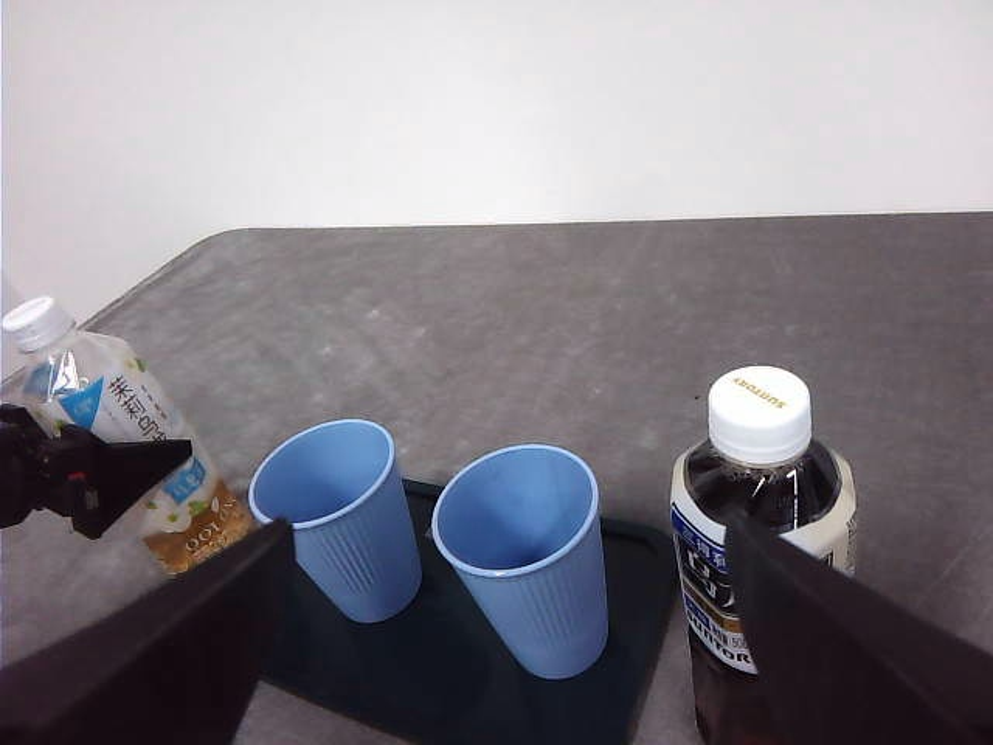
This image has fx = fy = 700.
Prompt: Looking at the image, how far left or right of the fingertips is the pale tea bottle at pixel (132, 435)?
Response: Left 22.5 centimetres

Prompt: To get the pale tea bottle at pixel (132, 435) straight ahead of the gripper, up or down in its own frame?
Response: Down

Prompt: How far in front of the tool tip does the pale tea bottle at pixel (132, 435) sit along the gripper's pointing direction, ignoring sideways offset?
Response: About 27.3 centimetres

